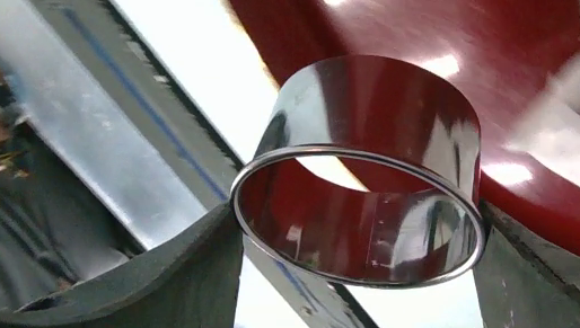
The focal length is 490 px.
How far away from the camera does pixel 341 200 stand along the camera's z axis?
0.17 meters

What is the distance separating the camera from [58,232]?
1.02 m

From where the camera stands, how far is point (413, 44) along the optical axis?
175mm

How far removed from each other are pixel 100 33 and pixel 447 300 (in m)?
0.31

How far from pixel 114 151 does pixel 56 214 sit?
1.692 feet

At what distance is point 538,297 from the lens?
0.09 meters

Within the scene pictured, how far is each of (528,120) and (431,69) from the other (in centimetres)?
4.0

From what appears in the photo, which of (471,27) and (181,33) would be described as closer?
(471,27)

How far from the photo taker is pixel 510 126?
0.17 m

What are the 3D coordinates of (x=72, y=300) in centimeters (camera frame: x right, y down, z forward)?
(-3.2, 2.1, 7.9)

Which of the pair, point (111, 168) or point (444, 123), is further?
point (111, 168)

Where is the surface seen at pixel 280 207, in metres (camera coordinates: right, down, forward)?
(-0.002, 0.014, 0.154)

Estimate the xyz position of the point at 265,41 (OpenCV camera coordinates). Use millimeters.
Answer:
(-9, -51, 203)

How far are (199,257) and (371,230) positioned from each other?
7.2 centimetres

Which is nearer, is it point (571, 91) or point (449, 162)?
point (449, 162)

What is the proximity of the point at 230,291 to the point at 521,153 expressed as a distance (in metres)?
0.12

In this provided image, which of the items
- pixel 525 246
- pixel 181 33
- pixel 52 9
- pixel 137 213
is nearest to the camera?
pixel 525 246

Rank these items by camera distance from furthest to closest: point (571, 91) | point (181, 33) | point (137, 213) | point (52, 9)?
point (137, 213) → point (52, 9) → point (181, 33) → point (571, 91)

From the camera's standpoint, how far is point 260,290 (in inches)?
21.84

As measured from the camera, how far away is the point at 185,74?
0.34m

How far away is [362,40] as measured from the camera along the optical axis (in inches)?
7.57

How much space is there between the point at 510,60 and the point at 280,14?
3.72 inches

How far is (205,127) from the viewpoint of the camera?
37.2 centimetres
